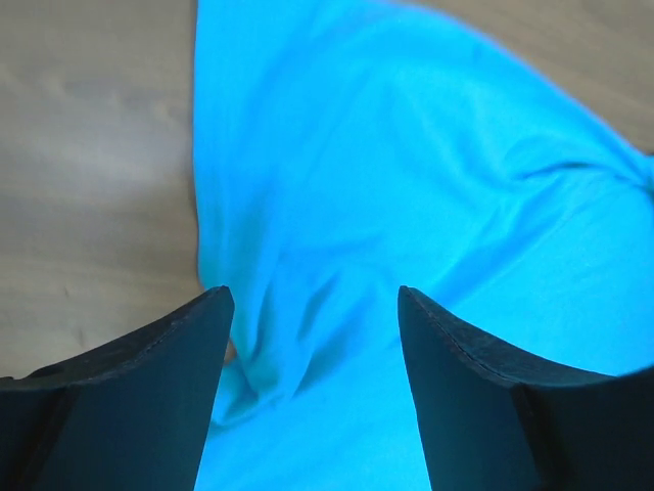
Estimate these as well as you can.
Of the spot at (557,148) and the spot at (262,121), the one sitting further away is the spot at (557,148).
The actual distance between the spot at (557,148) and the spot at (262,121) is close to 233 mm.
The distance from the camera to the spot at (450,92) is 274 mm.
The estimated depth of the spot at (526,49) from the camera is 295 mm.
In camera coordinates, the spot at (360,149) has a depth of 257 mm.
